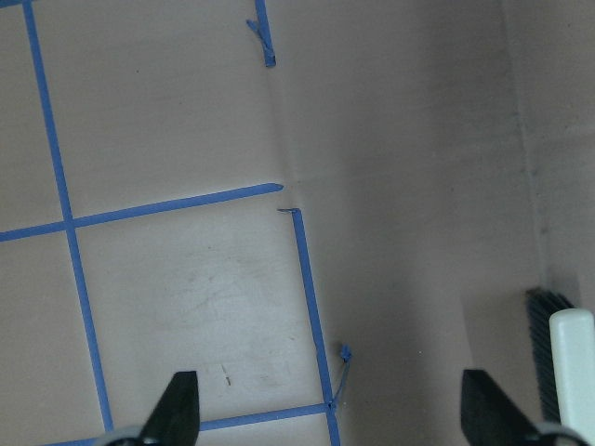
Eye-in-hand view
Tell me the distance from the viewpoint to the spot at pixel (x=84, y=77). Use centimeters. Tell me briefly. Close to 44.9 centimeters.
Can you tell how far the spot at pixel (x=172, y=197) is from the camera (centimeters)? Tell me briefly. I'd estimate 45.1 centimeters.
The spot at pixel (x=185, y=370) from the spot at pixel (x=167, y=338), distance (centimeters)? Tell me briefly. 3.9 centimeters
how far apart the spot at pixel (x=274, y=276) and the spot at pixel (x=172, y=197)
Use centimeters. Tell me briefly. roughly 13.5 centimeters
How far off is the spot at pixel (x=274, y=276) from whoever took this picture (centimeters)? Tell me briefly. 45.0 centimeters from the camera.
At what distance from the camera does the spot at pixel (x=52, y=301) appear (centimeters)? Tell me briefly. About 46.1 centimeters.
